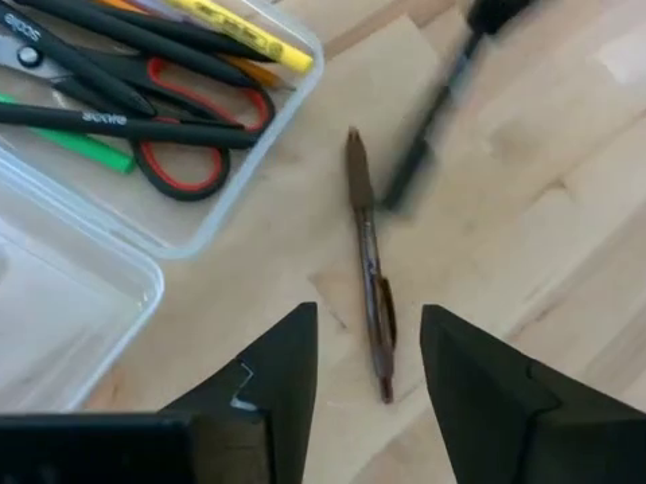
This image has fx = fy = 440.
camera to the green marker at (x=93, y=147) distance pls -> approximately 0.206m
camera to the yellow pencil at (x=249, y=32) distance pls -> approximately 0.209m
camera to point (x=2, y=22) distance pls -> approximately 0.206m
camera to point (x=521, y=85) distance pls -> approximately 0.262m
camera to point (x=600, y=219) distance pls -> approximately 0.256m
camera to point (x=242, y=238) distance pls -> approximately 0.219m
